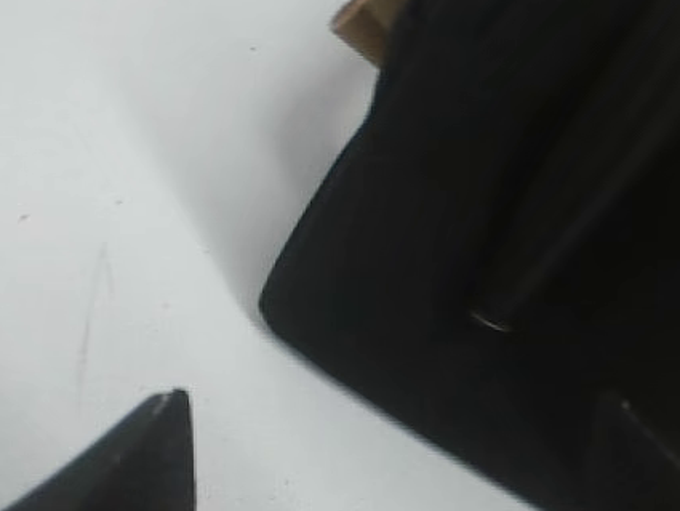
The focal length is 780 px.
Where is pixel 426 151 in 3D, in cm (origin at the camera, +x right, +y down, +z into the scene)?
(2.2, -2.6, 19.5)

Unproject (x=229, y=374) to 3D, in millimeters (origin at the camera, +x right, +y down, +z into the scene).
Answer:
(-39, 42, 284)

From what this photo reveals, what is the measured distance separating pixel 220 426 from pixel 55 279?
0.269 ft

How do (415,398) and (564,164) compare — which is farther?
(415,398)

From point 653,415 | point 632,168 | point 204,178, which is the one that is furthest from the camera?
point 204,178

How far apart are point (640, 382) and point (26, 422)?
195 mm

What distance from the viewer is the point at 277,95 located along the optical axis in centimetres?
34.6

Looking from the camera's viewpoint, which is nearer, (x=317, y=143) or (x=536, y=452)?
(x=536, y=452)

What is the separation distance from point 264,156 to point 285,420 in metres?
0.112

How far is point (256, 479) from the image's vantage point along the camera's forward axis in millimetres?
269

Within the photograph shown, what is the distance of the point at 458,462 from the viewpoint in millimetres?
281

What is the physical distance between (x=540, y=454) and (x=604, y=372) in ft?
0.165

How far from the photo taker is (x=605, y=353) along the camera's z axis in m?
0.216

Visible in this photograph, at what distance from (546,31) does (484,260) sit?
2.84 inches

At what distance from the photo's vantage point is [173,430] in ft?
0.358

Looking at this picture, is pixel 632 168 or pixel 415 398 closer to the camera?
pixel 632 168

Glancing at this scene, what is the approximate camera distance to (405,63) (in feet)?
0.592

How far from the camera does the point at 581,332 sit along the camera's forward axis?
0.215 m

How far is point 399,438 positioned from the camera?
28.2 cm

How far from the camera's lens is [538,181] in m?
0.186

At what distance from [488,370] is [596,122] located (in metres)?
0.100

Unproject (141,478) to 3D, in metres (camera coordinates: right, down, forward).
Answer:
(-0.024, 0.027, 0.099)

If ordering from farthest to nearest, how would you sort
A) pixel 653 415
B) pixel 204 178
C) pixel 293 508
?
1. pixel 204 178
2. pixel 293 508
3. pixel 653 415
